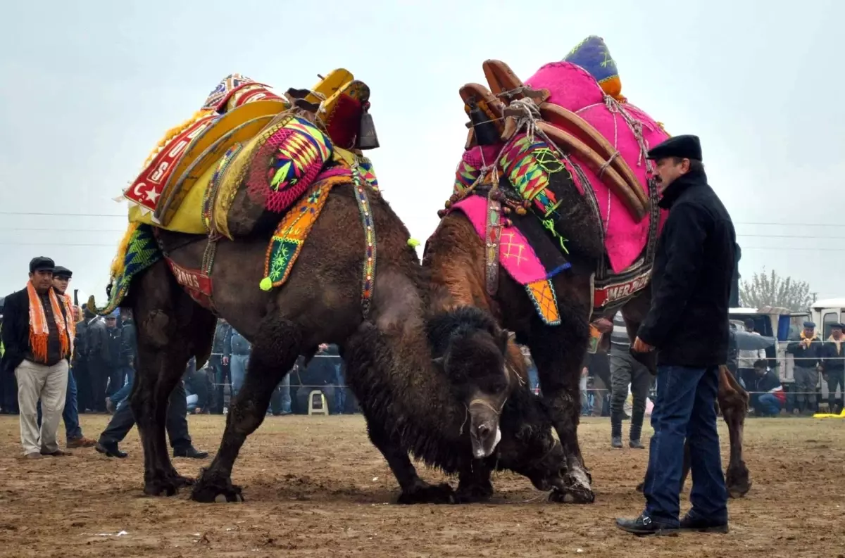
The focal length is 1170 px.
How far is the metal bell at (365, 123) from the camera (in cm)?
917.2
